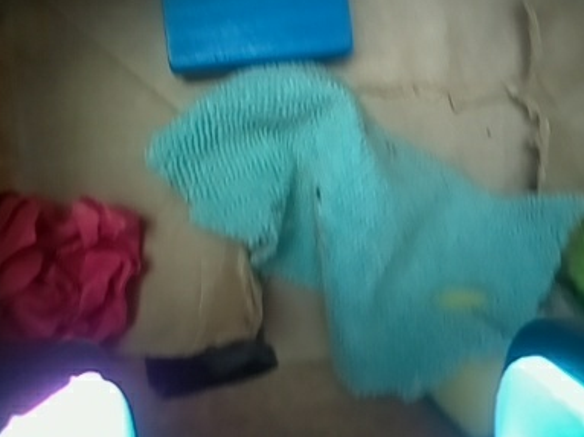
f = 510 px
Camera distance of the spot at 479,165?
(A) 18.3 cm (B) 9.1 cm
A
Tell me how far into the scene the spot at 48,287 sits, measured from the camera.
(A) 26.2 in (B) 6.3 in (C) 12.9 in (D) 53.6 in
B
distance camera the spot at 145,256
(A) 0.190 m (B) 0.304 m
A
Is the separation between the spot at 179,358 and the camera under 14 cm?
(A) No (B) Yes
A
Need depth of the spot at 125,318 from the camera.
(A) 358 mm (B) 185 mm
B
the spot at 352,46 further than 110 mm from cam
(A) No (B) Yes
B
